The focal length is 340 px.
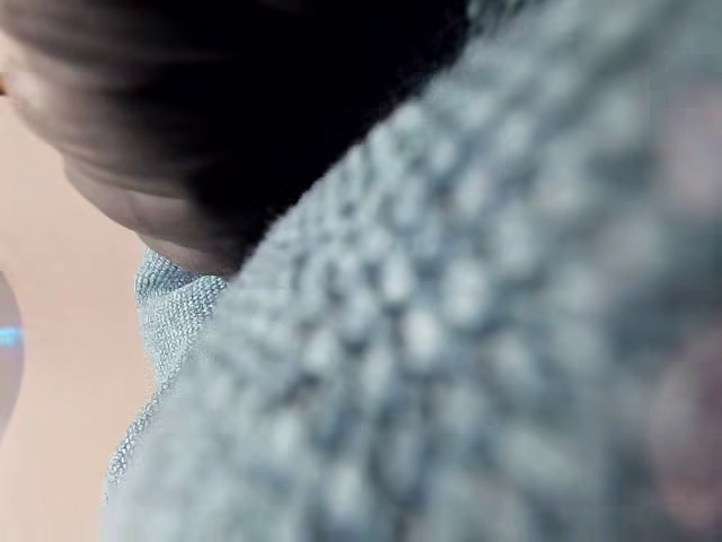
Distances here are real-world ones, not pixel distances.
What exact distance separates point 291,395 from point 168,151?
3.2cm

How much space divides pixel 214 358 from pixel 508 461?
0.03 meters

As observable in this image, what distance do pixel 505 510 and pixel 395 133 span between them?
0.098 ft

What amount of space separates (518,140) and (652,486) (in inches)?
1.03

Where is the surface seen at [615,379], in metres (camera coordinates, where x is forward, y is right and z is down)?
(0.016, 0.013, 0.005)

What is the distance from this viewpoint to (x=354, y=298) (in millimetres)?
28

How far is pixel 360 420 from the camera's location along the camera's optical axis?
20mm

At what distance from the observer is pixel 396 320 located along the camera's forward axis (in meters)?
0.02

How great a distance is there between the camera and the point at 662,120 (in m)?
0.02

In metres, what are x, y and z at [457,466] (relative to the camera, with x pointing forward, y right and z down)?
(0.018, 0.006, 0.010)

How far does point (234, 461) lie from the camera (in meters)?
0.03

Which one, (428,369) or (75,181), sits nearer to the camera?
(428,369)

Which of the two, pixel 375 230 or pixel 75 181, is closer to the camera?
pixel 375 230

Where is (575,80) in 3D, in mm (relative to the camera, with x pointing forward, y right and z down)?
(29, 19, -18)

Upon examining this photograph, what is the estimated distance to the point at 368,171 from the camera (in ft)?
0.10

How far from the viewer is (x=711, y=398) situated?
0.02 metres

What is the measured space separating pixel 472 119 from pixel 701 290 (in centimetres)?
2.0

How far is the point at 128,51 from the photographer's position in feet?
0.10

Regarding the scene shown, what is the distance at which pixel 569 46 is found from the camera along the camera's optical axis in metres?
0.03

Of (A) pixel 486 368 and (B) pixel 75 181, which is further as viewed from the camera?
(B) pixel 75 181
